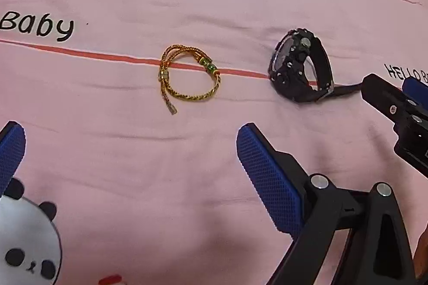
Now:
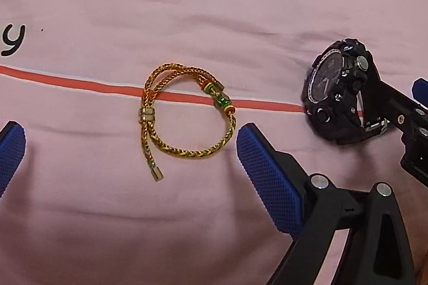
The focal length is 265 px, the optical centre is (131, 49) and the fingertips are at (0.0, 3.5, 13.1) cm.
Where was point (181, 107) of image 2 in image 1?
[185, 71]
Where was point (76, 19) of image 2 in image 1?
[110, 17]
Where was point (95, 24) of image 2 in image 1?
[124, 21]
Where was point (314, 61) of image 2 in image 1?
[276, 46]
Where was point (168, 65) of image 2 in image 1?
[175, 45]
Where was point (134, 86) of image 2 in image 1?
[154, 58]
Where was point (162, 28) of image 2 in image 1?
[168, 23]
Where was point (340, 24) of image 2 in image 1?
[301, 21]
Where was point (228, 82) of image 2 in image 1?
[215, 57]
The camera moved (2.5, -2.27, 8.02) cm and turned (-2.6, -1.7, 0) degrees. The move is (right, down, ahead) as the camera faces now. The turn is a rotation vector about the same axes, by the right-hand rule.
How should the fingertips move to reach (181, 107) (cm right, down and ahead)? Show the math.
In image 1: (185, 71)
Lens distortion: small
With the camera's turn undone = (185, 71) rotated by (2.6, 1.7, 0) degrees = (193, 59)
Shift in y = 59 - 107 = -48 px
Pixels from centre = 59 - 49 = 10 px
Depth = (focal length × move down - pixels from centre × move ahead) / shift = (265 × (-2.27) - 10 × 8.02) / (-48) = (-601.55 - 80.2) / (-48) = -681.75 / (-48) = 14.2 cm
Right of the camera ≈ 2.8 cm
Down from the camera ≈ 3.2 cm
Offset = (right, down, depth) - fingertips = (2.8, 3.2, 14.2) - (0.0, 3.5, 13.1) = (2.8, -0.3, 1.1) cm
Between the fingers? maybe
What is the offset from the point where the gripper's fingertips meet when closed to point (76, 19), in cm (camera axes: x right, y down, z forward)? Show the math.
In image 1: (110, 17)
Lens distortion: small
With the camera's turn undone = (110, 17) rotated by (2.6, 1.7, 0) degrees = (118, 5)
Shift in x = 118 - 76 = 42 px
Pixels from centre = 118 - 131 = -13 px
Depth = (focal length × move right - pixels from centre × move ahead) / shift = (265 × 2.5 - (-13) × 8.02) / 42 = (662.5 - (-104.26)) / 42 = 766.76 / 42 = 18.3 cm
Right of the camera = (x - centre x) × depth / focal length = (76 - 131) × 18.3 / 265 = -3.8 cm
Down from the camera = (y - centre y) × depth / focal length = (19 - 49) × 18.3 / 265 = -2.1 cm
Offset = (right, down, depth) - fingertips = (-3.8, -2.1, 18.3) - (0.0, 3.5, 13.1) = (-3.8, -5.6, 5.2) cm
Between the fingers? no
